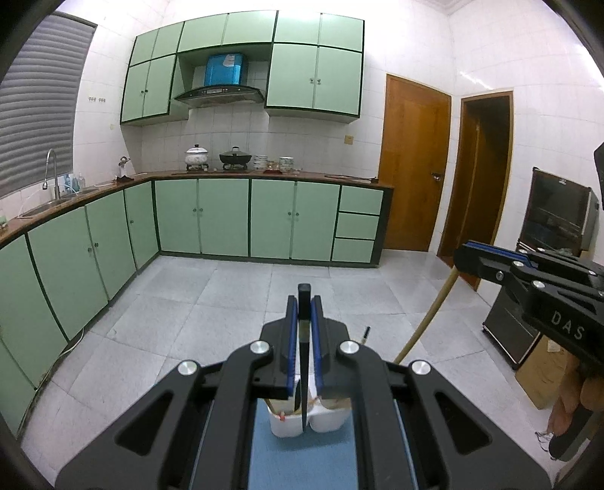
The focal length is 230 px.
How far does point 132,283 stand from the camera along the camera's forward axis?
1.48 m

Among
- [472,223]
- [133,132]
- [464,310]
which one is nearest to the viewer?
[464,310]

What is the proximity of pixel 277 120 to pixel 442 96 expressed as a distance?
1953 millimetres

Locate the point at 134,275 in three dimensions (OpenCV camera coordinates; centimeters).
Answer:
(-142.3, 24.1, 156.9)

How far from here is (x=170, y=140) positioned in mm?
2026

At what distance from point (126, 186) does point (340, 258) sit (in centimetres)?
189.8

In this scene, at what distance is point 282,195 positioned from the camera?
1.81 meters

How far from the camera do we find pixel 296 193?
71.40 inches

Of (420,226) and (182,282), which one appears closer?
(182,282)

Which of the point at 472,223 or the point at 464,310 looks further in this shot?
the point at 472,223

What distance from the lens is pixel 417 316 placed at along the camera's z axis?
146.0 centimetres

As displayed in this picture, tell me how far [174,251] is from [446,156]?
3.13 meters

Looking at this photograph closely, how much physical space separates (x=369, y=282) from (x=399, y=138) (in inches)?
60.92

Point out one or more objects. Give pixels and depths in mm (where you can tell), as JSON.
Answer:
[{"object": "white two-cup holder", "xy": [291, 424], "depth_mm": 285}, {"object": "grey tiled floor", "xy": [227, 302], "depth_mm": 1469}, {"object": "dark cabinet", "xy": [555, 226]}, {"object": "blue mat", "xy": [264, 460]}, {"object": "black chopstick", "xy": [303, 377]}]

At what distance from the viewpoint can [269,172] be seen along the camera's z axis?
5.926ft

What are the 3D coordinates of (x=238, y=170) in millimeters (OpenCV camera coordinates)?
(-562, -659, 1872)

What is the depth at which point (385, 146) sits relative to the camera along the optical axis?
2168 mm

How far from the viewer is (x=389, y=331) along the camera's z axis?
1.32 m
